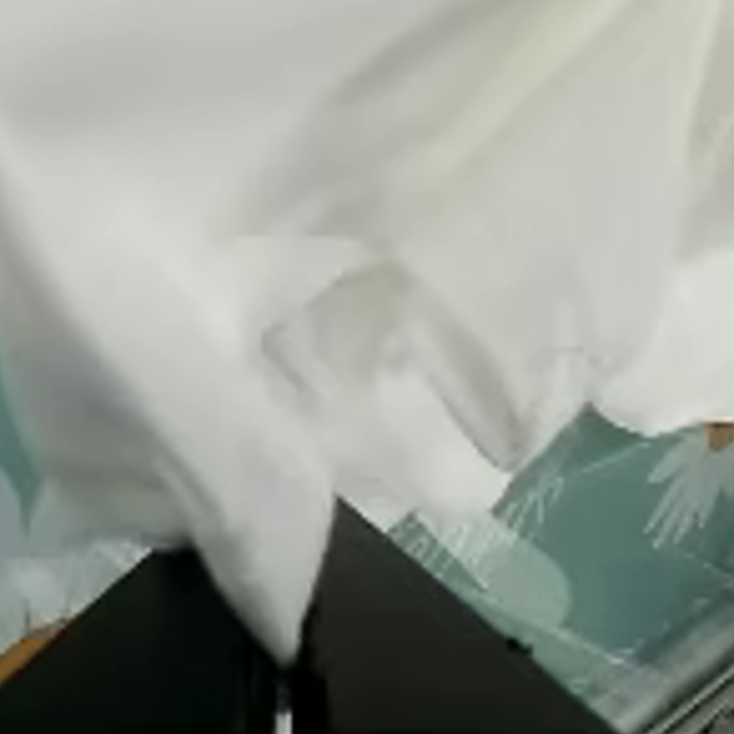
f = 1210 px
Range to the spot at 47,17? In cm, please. Somewhere near 16.6cm.
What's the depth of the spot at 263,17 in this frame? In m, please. It's roughly 0.194m from the lens.
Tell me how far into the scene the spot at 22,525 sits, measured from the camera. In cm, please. It's about 20.5cm away.
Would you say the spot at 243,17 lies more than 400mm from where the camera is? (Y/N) N
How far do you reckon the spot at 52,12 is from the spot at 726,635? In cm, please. 50.2cm or so.
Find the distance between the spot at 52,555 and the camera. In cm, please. Estimated at 21.4cm.
